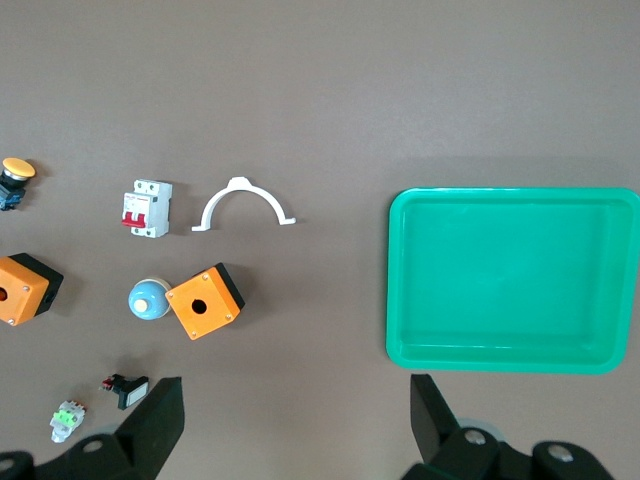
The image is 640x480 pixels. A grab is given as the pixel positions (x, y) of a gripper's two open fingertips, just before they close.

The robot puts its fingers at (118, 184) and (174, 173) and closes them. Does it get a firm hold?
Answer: No

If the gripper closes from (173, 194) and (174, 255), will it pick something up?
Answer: No

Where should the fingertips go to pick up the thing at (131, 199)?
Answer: [[147, 238], [150, 177]]

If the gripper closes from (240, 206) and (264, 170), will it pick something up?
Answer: Yes

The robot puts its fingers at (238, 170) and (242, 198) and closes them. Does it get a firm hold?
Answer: Yes

